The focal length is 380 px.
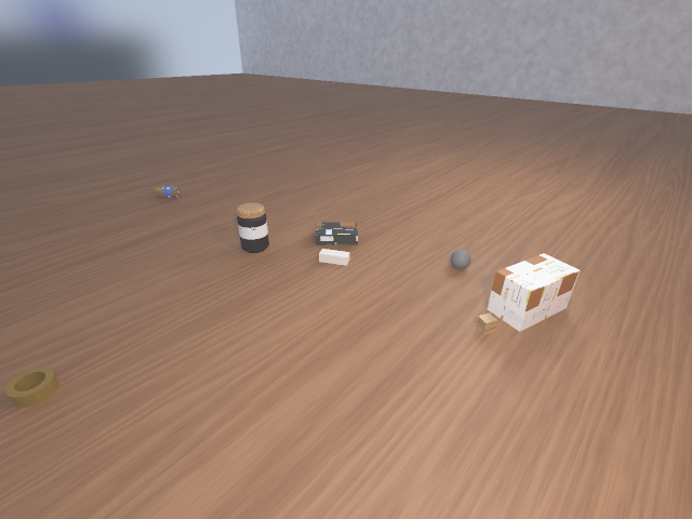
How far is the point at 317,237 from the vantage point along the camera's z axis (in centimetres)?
83.2

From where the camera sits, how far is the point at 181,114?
2.339m

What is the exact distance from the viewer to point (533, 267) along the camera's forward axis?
61.6 centimetres

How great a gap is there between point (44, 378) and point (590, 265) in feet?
3.113

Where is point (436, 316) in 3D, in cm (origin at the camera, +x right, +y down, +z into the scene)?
(15.1, 9.5, 62.8)

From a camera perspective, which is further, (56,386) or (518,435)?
(56,386)

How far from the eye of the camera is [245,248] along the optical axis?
2.625 feet

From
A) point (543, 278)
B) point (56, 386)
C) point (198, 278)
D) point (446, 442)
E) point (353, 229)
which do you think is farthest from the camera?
point (353, 229)

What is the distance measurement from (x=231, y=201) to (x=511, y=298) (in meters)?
0.788

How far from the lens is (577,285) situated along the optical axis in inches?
27.97

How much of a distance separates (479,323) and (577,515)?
27.2 centimetres

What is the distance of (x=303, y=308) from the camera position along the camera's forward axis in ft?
2.108

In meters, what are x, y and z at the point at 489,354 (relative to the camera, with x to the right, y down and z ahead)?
(0.210, 0.139, 0.552)

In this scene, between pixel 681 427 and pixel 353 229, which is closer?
pixel 681 427

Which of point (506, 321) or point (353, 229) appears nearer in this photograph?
point (506, 321)

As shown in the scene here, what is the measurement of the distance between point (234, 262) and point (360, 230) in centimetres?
30.7

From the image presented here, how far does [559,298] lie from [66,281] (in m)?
0.881

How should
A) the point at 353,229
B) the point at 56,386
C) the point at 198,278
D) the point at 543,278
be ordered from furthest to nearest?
the point at 353,229 > the point at 198,278 > the point at 543,278 > the point at 56,386

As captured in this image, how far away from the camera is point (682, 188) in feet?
3.938

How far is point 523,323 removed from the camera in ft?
1.933

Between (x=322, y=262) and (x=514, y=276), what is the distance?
1.192 ft

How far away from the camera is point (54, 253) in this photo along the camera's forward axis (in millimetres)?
800

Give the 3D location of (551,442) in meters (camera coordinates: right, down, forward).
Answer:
(0.236, 0.210, 0.430)
